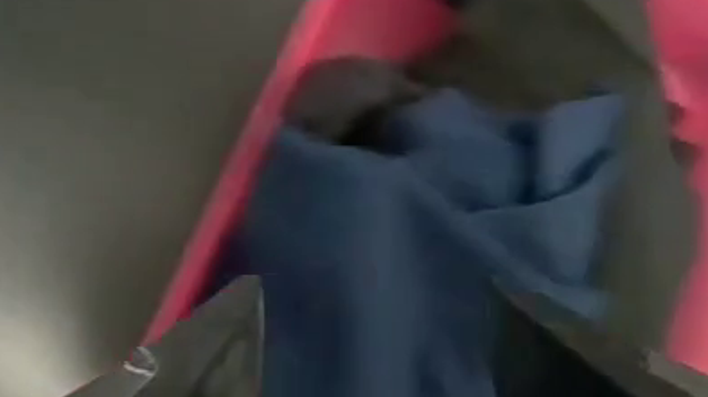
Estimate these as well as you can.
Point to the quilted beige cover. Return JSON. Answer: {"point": null}
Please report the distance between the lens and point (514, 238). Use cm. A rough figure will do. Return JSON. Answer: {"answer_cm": 15}
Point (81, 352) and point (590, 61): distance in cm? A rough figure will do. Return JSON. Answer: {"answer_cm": 21}
